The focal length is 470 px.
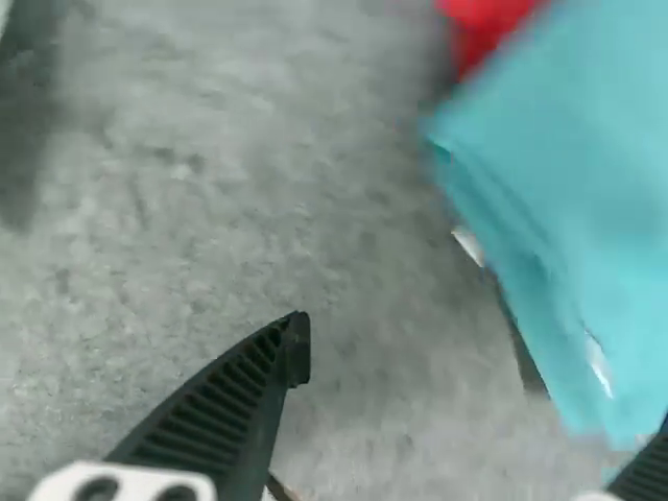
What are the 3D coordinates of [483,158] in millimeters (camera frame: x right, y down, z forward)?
(37, -25, 125)

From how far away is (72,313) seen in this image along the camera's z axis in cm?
22.8

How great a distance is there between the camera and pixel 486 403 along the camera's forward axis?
0.835 ft

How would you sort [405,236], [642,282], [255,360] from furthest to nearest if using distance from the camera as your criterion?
[405,236]
[642,282]
[255,360]

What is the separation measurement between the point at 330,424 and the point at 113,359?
0.116 meters

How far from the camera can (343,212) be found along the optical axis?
22.0cm

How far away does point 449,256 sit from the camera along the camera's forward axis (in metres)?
0.229

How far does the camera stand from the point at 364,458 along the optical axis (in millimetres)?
261

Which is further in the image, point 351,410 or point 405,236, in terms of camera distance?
point 351,410

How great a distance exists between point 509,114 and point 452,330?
138 millimetres

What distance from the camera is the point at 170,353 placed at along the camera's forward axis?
0.236m

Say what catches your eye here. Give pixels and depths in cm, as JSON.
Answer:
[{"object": "red shirt", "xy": [484, 20], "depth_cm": 19.1}, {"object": "teal shirt", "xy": [564, 208], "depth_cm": 13.4}]

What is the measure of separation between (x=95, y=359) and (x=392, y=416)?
0.509ft

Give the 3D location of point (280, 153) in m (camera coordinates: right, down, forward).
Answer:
(-0.029, -0.044, 0.211)

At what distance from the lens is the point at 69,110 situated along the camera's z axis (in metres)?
0.202

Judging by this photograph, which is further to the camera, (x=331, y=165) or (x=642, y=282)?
(x=331, y=165)

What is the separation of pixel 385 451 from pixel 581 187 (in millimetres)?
185

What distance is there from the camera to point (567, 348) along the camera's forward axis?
0.175 meters
